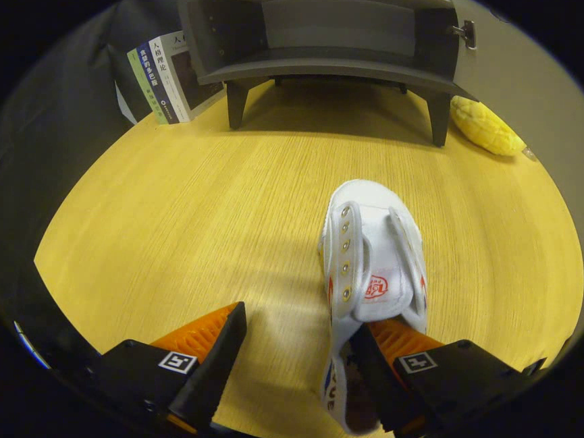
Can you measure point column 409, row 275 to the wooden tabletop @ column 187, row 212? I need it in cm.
23.7
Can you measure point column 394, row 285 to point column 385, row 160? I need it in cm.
20.1
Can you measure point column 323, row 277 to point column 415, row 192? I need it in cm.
14.9
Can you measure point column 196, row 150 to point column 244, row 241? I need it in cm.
21.2
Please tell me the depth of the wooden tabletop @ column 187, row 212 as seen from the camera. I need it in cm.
24.2
